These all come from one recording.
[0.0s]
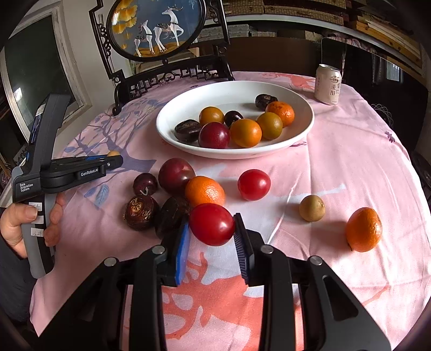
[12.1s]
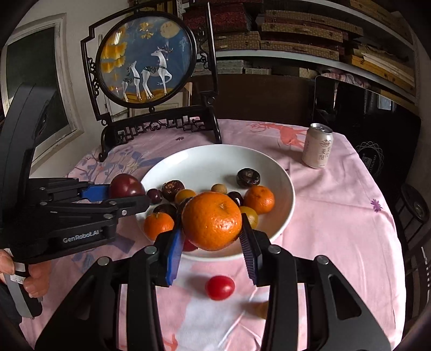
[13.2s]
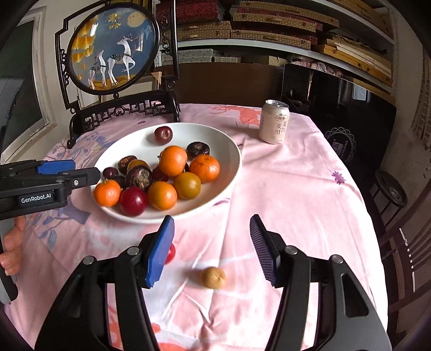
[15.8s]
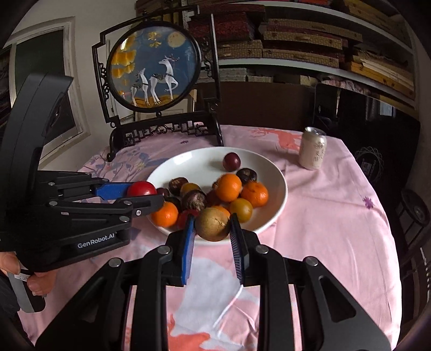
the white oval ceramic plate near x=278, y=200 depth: 24.8 cm.
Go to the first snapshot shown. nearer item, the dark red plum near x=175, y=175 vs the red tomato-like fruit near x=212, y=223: The red tomato-like fruit.
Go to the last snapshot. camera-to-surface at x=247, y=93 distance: 101.8 cm.
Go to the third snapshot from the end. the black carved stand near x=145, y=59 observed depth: 35.0 cm.
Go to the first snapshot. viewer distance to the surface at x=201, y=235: 10.2 cm.
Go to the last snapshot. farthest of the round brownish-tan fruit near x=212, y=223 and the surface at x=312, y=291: The round brownish-tan fruit near x=212, y=223.
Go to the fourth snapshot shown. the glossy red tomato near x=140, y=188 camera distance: 15.4 cm.
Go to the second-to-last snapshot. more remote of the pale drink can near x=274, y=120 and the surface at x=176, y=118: The surface at x=176, y=118.
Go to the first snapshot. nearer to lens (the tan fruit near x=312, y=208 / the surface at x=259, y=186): The tan fruit near x=312, y=208.
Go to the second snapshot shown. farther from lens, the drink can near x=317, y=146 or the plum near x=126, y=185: The drink can.
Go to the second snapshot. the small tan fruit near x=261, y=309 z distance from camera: 12.5 cm.
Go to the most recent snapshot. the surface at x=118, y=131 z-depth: 49.8 cm.
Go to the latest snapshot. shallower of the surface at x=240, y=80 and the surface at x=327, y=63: The surface at x=327, y=63.
